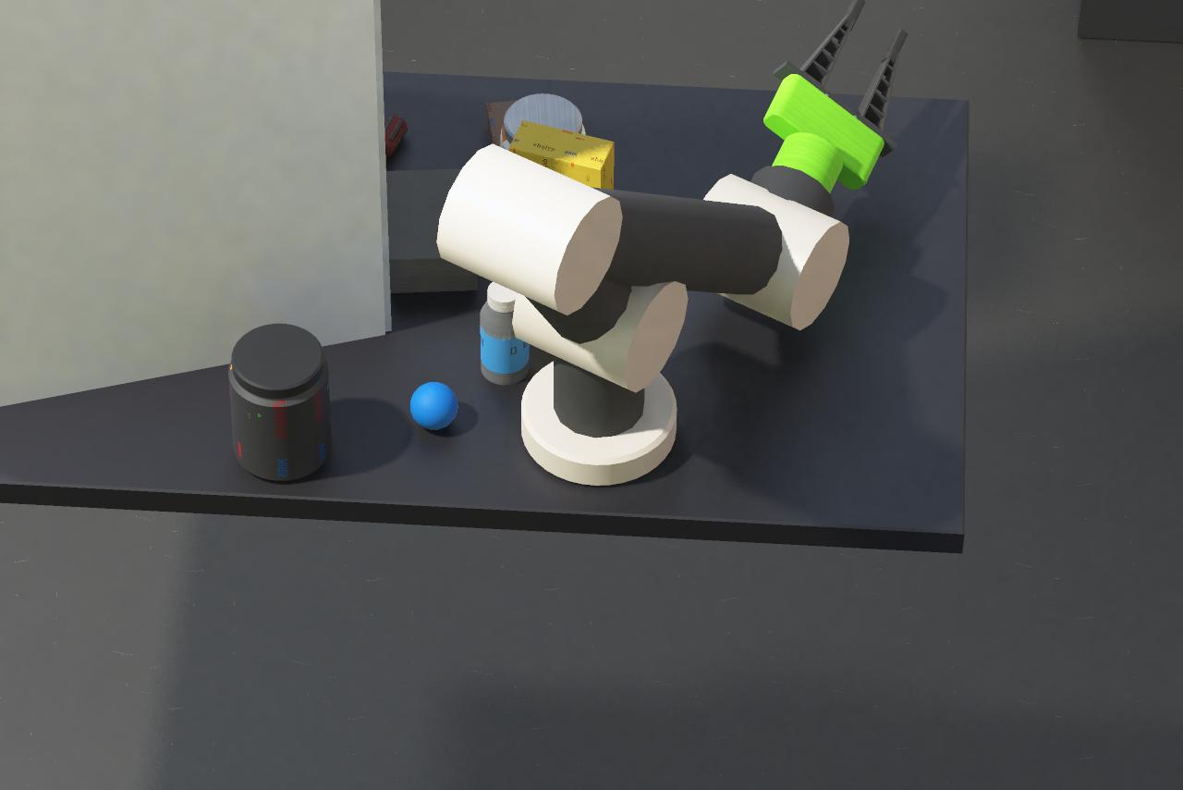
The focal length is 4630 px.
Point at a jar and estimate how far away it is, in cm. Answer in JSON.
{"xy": [280, 402], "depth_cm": 403.8}
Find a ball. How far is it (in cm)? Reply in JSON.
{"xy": [433, 405], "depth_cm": 412.9}
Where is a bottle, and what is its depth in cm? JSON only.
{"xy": [501, 339], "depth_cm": 415.4}
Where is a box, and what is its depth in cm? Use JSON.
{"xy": [419, 233], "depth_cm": 426.6}
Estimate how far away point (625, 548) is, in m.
5.208
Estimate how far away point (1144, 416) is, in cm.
535.1
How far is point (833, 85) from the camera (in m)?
5.728
